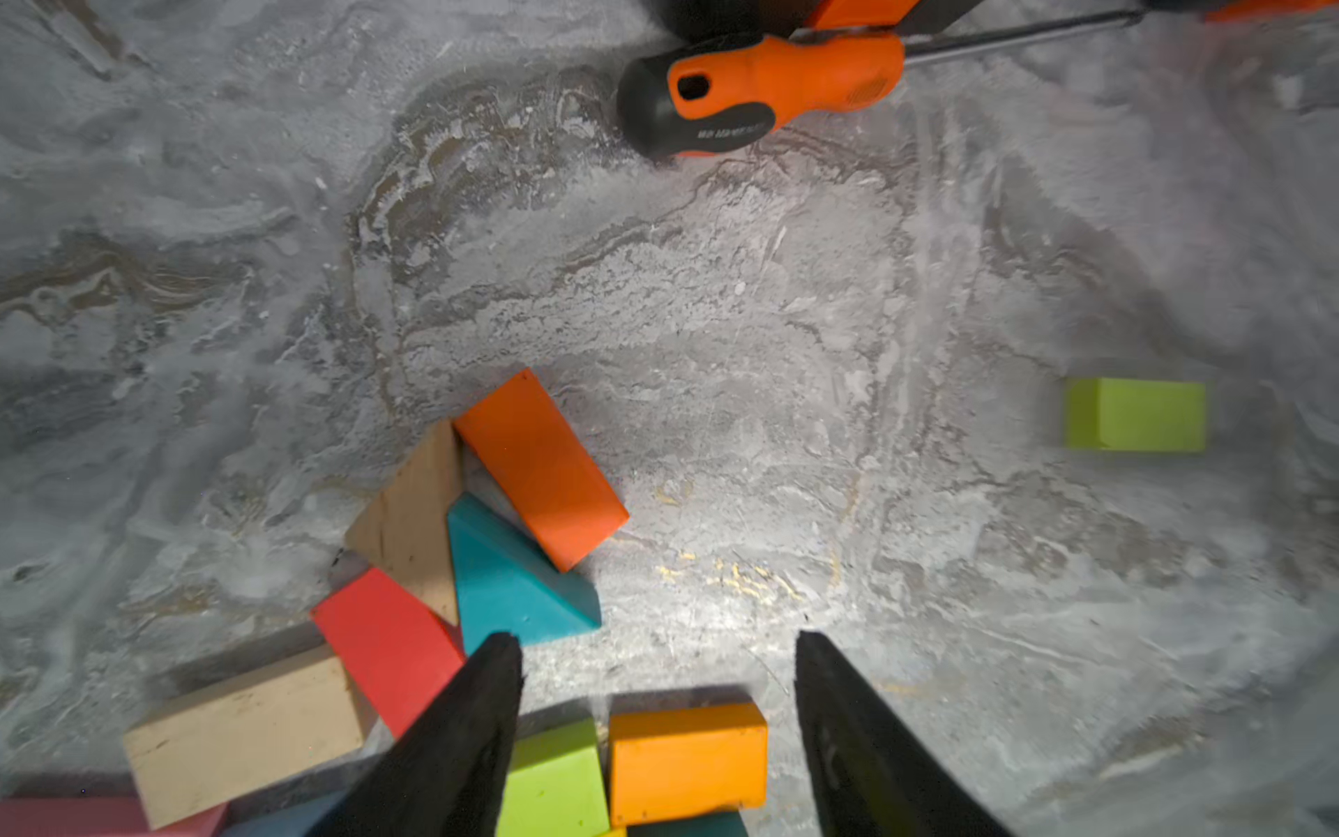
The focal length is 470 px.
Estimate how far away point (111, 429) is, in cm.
14.6
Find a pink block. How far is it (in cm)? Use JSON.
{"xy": [109, 812], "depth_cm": 14.5}
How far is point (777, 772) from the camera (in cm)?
19.1
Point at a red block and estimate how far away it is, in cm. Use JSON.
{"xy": [397, 649], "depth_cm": 15.0}
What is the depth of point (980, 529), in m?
0.20
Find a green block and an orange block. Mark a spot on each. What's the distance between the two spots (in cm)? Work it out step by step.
Green block: pixel (1123, 413), depth ~ 20.1 cm
Orange block: pixel (685, 757), depth ~ 17.0 cm
Gap in the image plane ~ 22.2 cm
Depth gap = 20.1 - 17.0 = 3.1 cm
Total distance = sqrt(gap in the image plane**2 + depth gap**2) = sqrt(22.2**2 + 3.1**2) = 22.4 cm
